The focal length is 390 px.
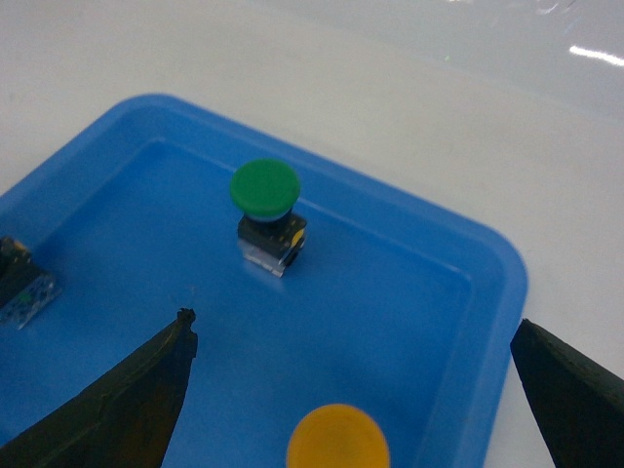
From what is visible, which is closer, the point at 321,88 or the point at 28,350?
the point at 28,350

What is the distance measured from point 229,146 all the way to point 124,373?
10.07 inches

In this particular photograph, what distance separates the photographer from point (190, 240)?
0.283 m

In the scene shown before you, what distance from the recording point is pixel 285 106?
368 millimetres

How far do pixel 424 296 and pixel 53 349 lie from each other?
9.34 inches

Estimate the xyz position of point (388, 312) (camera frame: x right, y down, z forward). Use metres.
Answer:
(0.047, 0.047, 0.259)

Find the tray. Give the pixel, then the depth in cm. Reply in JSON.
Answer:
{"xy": [391, 293], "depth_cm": 26.6}

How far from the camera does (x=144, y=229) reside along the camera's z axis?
0.942ft

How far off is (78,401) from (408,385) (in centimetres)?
20.0

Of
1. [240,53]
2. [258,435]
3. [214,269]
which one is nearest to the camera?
[258,435]

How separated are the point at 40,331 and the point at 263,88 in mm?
276

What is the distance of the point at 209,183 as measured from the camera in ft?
1.023

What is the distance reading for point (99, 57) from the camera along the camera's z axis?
0.405 meters

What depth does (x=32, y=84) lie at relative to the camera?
0.378 metres

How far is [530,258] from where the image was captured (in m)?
0.284

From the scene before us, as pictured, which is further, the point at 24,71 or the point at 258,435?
the point at 24,71

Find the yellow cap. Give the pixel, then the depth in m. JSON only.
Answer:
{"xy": [338, 440], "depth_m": 0.149}

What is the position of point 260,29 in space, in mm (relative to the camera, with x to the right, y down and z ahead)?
(-63, -239, 439)

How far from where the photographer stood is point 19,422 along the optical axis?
21.6 cm

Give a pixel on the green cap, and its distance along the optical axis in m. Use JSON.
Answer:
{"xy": [263, 186], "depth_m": 0.215}
